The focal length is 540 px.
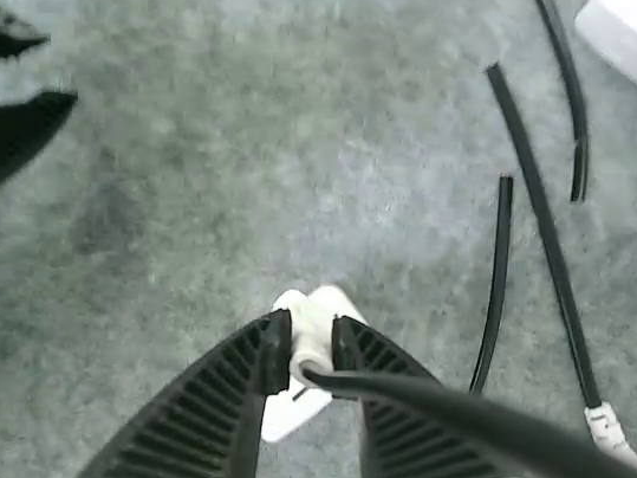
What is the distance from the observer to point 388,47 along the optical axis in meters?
0.20

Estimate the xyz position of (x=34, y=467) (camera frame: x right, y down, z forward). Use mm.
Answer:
(-101, 81, 194)

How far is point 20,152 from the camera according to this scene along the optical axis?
5.91 inches

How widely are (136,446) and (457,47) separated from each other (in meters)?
0.17

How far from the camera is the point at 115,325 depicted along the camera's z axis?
194 mm

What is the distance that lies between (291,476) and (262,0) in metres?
0.18

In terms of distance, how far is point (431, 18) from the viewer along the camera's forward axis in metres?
0.20

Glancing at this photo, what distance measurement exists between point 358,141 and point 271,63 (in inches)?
1.75

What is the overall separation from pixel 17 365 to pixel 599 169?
220 millimetres

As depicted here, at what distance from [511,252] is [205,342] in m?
0.12

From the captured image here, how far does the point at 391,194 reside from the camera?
7.77 inches

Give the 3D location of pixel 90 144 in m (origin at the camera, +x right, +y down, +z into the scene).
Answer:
(-0.083, -0.034, 0.198)

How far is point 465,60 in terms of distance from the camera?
0.644 ft

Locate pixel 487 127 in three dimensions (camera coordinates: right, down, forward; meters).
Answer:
(0.062, -0.041, 0.195)

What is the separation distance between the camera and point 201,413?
0.10 m

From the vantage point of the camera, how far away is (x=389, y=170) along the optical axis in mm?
198

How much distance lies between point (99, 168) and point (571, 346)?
0.18m

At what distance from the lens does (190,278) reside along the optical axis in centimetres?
19.8
